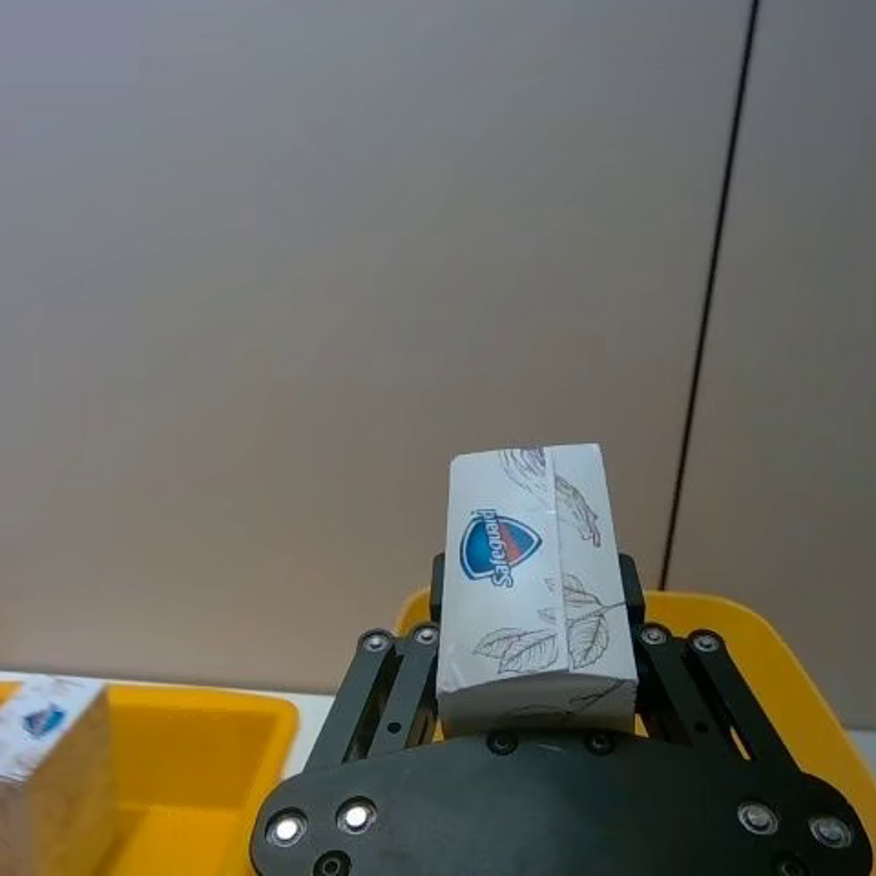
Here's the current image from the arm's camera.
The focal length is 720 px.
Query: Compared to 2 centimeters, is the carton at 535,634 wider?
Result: Yep.
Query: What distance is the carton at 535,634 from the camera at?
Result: 0.125 meters.
